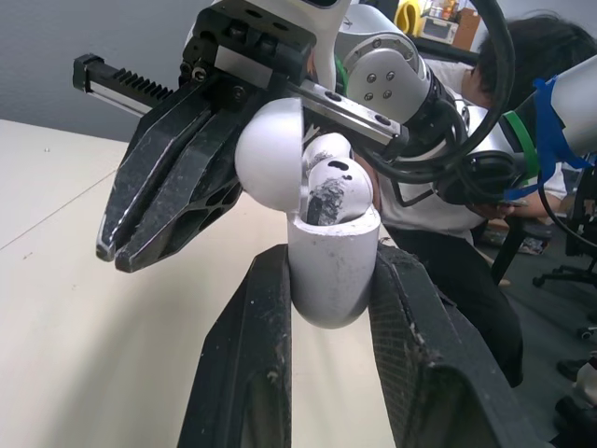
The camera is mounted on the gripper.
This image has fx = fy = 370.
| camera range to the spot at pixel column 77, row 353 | 9.2 in |
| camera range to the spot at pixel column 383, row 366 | 3.0 in |
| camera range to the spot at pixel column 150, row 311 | 11.1 in |
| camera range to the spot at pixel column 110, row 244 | 3.0 in |
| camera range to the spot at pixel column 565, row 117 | 10.0 in |
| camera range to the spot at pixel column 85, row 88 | 5.0 in |
